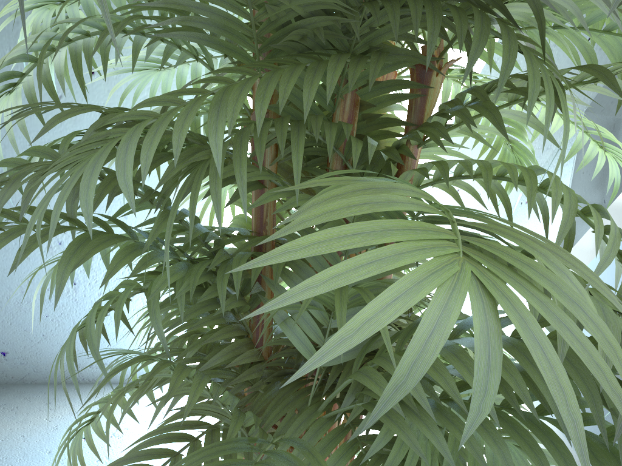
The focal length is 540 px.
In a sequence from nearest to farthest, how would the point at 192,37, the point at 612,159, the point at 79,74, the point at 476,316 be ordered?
the point at 476,316 < the point at 192,37 < the point at 79,74 < the point at 612,159

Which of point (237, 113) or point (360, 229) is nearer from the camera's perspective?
point (360, 229)

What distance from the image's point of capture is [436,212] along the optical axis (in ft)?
0.86

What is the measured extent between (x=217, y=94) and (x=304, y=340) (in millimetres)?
246

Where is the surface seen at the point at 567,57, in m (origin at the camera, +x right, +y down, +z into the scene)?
(0.77, -0.53, 1.62)

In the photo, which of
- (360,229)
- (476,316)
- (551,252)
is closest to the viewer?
(476,316)

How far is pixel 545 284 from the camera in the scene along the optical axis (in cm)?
22

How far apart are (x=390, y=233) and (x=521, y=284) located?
6cm

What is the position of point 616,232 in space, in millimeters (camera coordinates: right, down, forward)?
(258, -1, 454)

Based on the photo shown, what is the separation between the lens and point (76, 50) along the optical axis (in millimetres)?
634

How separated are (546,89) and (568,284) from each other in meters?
0.22

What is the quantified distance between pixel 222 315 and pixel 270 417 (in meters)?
0.12

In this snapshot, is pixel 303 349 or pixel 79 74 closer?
pixel 303 349

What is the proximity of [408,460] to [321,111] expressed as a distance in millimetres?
369

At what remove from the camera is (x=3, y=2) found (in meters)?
1.23

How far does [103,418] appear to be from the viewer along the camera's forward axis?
2.10 metres

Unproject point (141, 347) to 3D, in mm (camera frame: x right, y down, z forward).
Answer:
(-714, 483, 2274)

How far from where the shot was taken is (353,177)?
11.9 inches

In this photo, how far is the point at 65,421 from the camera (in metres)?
2.04

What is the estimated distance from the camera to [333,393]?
52 cm

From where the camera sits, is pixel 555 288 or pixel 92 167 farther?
pixel 92 167

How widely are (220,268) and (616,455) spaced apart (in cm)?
37

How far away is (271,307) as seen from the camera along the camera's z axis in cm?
20
